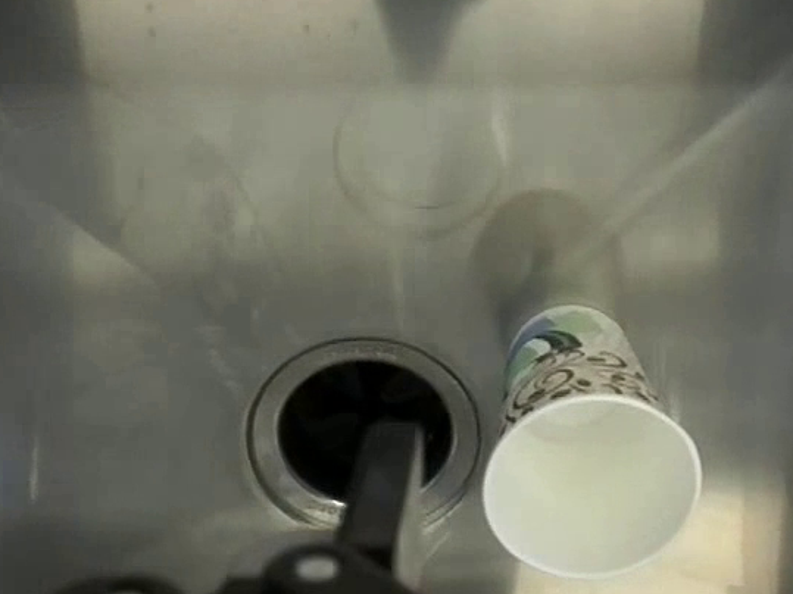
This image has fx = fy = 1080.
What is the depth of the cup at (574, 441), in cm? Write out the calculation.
Real span ~ 8.1 cm
Opposite edges: (503, 427), (700, 468)
Span in pixels = sqrt((700 - 503)**2 + (468 - 427)**2) = 201 px
Distance from the camera = focal length * real span / span in pixels = 1080 * 8.1 / 201 = 43.5 cm
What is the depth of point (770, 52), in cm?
46.8
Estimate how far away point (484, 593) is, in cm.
59.4
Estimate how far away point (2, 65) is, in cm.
45.0
